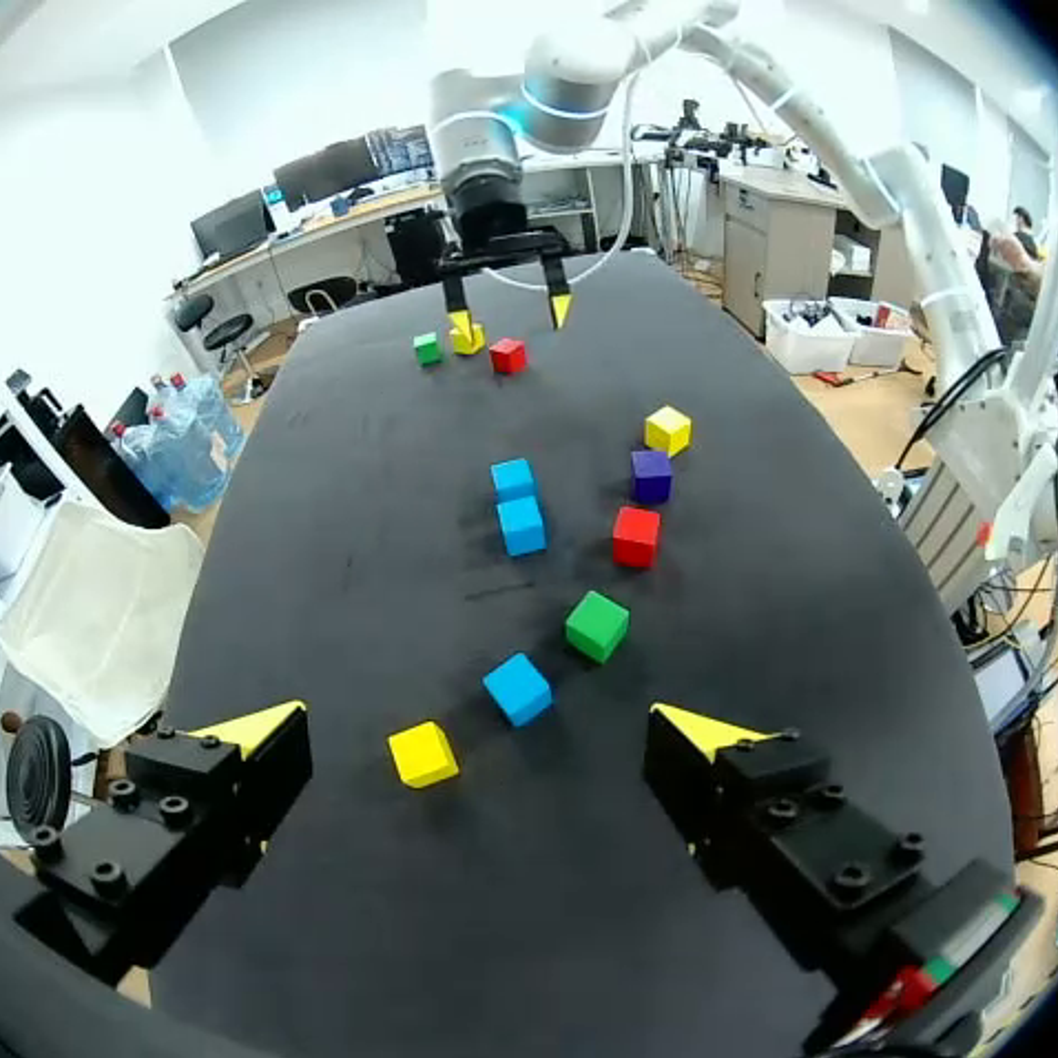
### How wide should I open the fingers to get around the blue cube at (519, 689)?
3.3 cm

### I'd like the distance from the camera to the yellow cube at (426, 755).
25.1 cm

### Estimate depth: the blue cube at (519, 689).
26.6 cm

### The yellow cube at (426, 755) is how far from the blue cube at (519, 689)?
6.8 cm

